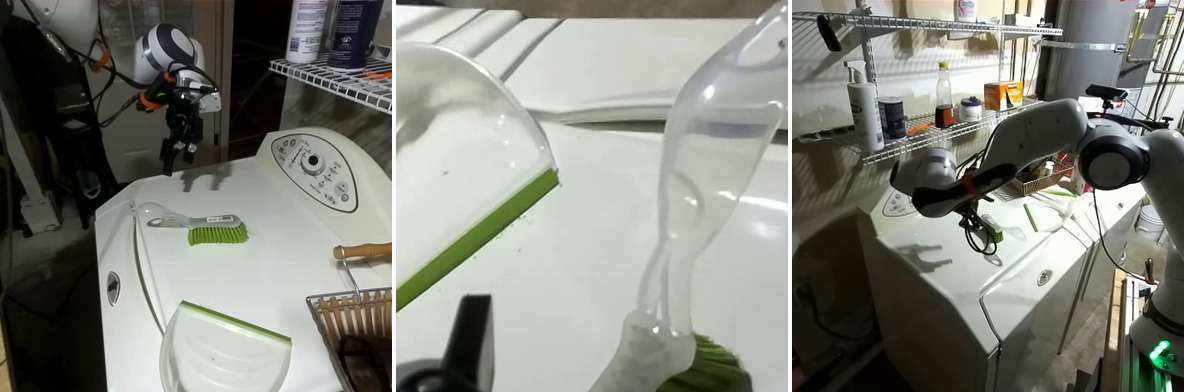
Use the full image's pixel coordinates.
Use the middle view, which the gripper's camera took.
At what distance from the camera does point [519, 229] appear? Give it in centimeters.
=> Approx. 43.2 centimeters
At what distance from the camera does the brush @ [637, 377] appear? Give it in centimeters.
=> Approx. 24.5 centimeters
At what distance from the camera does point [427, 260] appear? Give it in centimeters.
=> Approx. 47.1 centimeters
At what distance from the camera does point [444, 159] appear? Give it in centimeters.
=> Approx. 50.8 centimeters
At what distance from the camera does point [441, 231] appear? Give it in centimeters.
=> Approx. 47.5 centimeters
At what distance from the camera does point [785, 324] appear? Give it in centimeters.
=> Approx. 30.6 centimeters
